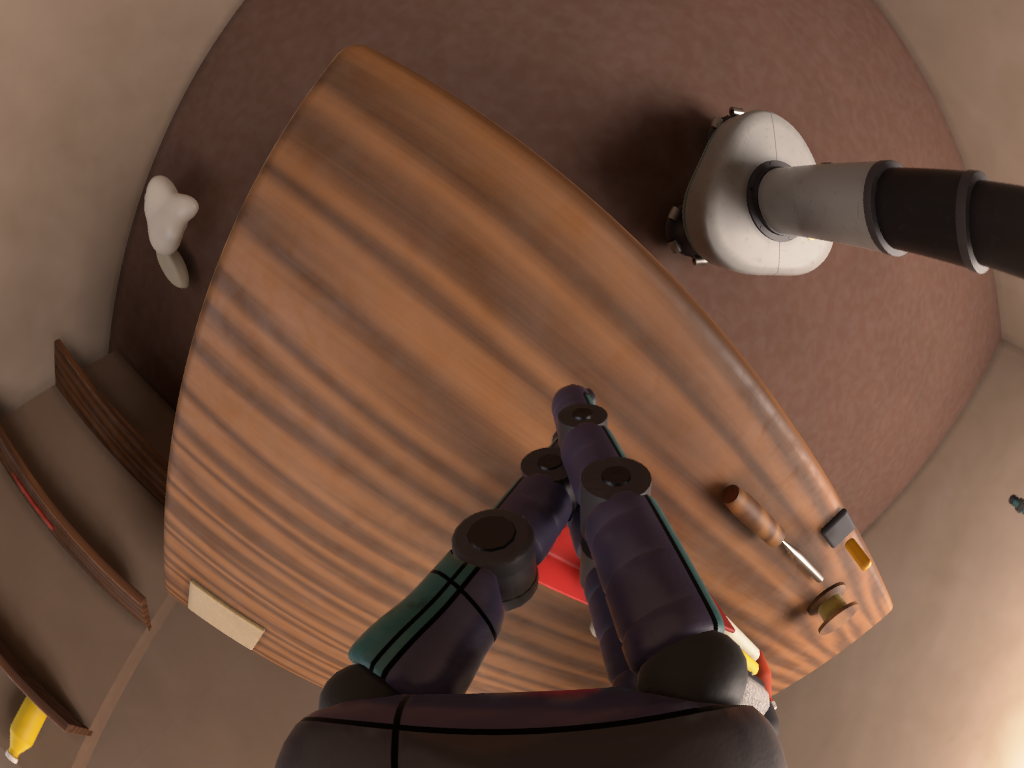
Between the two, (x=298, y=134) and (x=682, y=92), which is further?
(x=682, y=92)

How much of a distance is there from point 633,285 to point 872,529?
245.3 cm

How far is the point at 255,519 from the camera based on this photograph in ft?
1.29

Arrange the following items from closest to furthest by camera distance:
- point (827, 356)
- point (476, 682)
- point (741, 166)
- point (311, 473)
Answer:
point (311, 473), point (476, 682), point (741, 166), point (827, 356)

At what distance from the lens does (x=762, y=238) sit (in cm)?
69.0

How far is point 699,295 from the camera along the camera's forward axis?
1.00 metres

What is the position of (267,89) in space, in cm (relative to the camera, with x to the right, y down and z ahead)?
(-72.4, -87.2, 74.9)

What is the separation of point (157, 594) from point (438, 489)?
3.883ft

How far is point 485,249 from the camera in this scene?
27.1cm

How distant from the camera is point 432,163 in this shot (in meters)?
0.24

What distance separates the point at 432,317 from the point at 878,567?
98.46 inches

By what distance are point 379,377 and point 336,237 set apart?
0.12 metres

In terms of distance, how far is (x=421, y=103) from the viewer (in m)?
0.23

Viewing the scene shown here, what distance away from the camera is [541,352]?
303 millimetres

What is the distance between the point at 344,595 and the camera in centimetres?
44.5

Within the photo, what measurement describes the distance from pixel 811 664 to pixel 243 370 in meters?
1.40

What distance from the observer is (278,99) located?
30.24 inches

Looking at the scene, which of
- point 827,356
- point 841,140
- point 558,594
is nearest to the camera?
point 558,594

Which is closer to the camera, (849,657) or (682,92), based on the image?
(682,92)

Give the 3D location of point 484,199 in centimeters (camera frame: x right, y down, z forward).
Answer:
(-2.0, -13.2, 25.6)

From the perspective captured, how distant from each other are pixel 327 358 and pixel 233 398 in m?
0.13

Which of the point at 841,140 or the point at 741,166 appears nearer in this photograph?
the point at 741,166

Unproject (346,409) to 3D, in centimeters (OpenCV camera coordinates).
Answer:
(-14.8, 2.3, 32.6)
